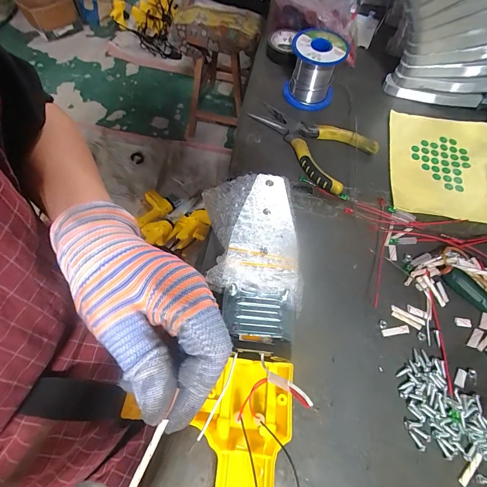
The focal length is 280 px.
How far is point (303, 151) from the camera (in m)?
0.34
